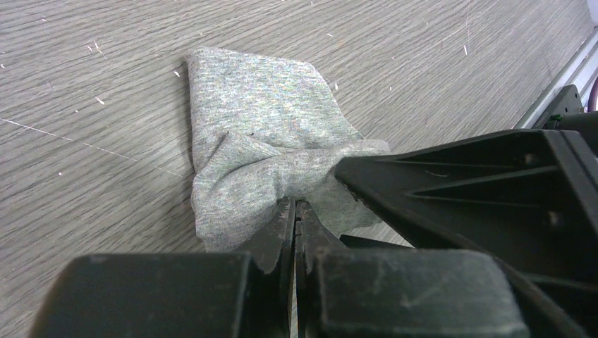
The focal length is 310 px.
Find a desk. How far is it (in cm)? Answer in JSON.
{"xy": [85, 177], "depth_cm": 12.1}
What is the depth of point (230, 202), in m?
0.13
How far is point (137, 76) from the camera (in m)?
0.13
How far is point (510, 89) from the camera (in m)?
0.31
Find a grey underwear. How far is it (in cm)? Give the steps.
Location: (261, 120)
Edges: (192, 152), (388, 144)
Apparent size = √((388 − 192)² + (152 − 144)²) = 196 px
True size ≈ 10.2 cm
Depth = focal length × true size / apparent size = 310 × 10.2 / 196 = 16.1 cm
